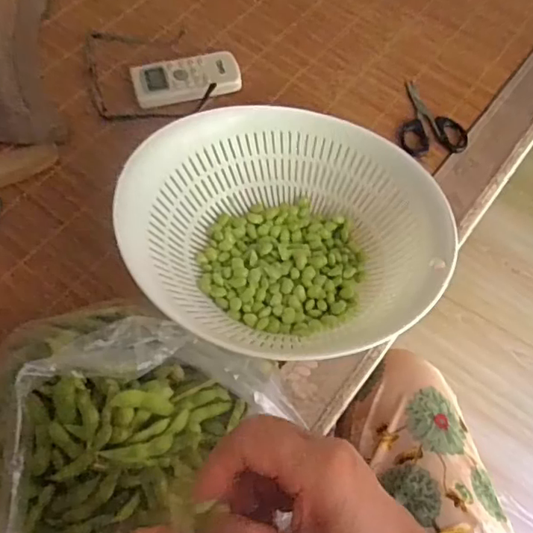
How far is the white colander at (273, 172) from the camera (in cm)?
49.8
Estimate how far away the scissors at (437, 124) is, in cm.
64.2
